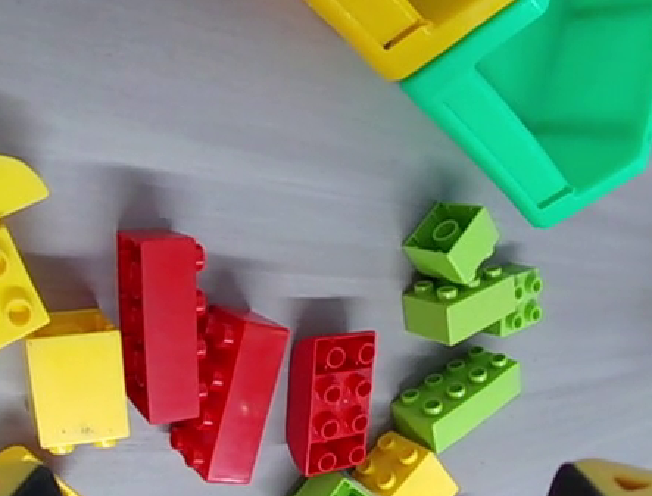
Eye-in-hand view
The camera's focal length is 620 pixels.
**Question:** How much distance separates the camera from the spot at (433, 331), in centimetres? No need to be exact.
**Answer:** roughly 29 cm

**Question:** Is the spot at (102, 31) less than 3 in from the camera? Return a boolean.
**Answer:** false

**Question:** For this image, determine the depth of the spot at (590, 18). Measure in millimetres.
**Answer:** roughly 327 mm

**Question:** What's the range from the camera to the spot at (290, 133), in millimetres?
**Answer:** roughly 253 mm

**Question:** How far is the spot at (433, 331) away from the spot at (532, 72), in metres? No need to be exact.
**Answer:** roughly 0.16 m

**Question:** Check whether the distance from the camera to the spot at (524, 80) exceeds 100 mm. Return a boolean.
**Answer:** true

